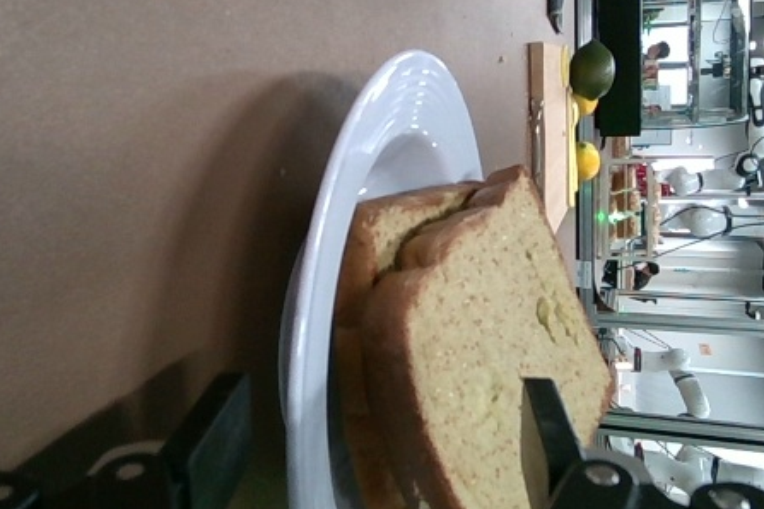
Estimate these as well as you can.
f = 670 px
The bread at (x=477, y=311): does the gripper go up or down in its camera picture to point straight at it? up
The plate at (x=405, y=137): does the gripper go up or down in its camera picture to point straight at it? up
gripper has to go left to reach the bread at (x=477, y=311)? no
Tell me the distance from the camera to the bread at (x=477, y=311). Report lengths in inches. around 8.9in
What's the along-axis gap between the gripper tips and the plate at (x=405, y=137) in inches? around 3.8in
